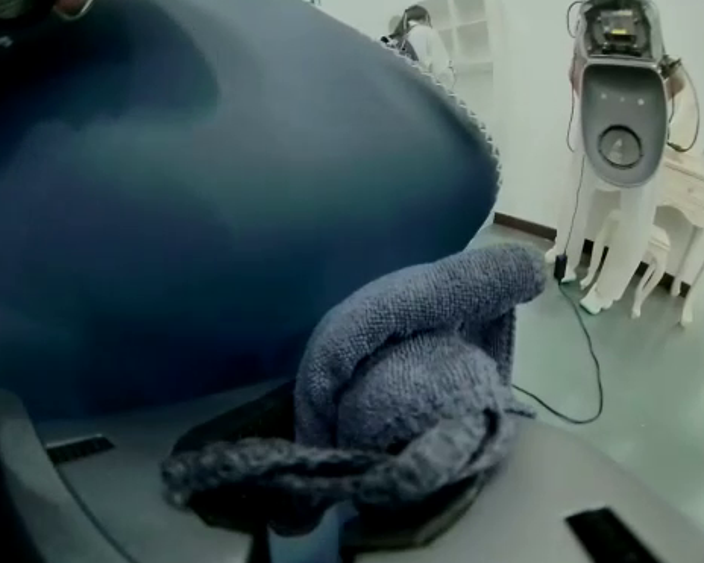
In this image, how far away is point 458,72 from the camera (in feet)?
4.400

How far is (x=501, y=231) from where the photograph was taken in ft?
5.563

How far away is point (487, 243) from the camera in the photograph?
60.90 inches

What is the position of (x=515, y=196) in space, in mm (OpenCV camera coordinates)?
(1317, -659, 1574)

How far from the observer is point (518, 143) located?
134.0 centimetres

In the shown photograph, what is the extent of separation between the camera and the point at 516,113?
4.003 ft

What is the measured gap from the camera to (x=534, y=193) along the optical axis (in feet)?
4.746

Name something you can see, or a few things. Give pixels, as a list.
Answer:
- bunched grey cloth [414,371]

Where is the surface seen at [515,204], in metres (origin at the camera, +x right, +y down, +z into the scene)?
(1.331, -0.606, 1.604)

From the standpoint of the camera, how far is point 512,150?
140.4 cm

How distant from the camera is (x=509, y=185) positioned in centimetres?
156.6
